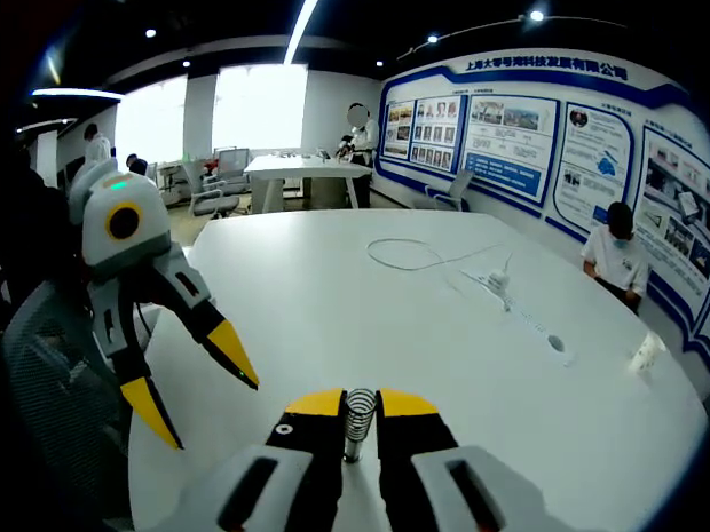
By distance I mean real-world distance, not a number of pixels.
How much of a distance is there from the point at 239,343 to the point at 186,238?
2.97 meters

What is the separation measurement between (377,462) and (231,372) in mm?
141

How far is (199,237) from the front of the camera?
527 millimetres

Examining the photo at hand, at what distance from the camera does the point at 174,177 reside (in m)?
3.36

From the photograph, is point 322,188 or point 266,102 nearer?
point 322,188

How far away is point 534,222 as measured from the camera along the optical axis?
1.74 metres

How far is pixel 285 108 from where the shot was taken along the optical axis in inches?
141.31

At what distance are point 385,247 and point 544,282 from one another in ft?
1.40

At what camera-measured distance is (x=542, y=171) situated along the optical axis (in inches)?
60.85

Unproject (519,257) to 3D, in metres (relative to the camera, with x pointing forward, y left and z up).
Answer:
(0.591, -0.481, 0.029)

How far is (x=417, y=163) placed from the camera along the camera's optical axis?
132.13 inches

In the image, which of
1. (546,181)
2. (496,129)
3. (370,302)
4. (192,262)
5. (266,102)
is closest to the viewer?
(370,302)

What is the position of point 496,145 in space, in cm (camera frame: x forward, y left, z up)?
(197.7, -145.7, 128.0)

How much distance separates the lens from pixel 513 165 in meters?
1.84

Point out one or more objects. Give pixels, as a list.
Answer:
- spring (360, 414)

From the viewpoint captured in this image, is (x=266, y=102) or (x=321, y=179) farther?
(x=266, y=102)

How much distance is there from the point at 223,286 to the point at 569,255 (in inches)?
89.81

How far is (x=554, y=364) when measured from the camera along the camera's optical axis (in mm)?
246
